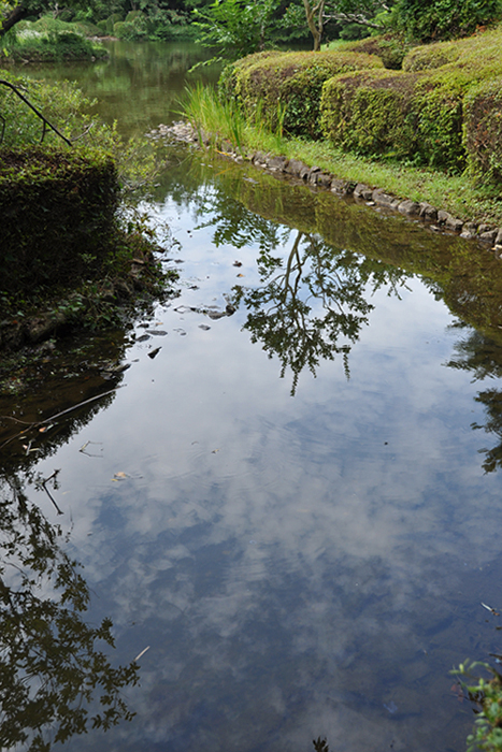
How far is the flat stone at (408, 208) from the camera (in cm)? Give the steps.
Edges: (397, 206), (420, 209)
True size ≈ 33.7 cm
Apparent size = √((420 − 397)² + (209 − 206)²) = 23 px
Focal length ≈ 500 px
Depth = focal length × true size / apparent size = 500 × 33.7 / 23 = 732.6 cm
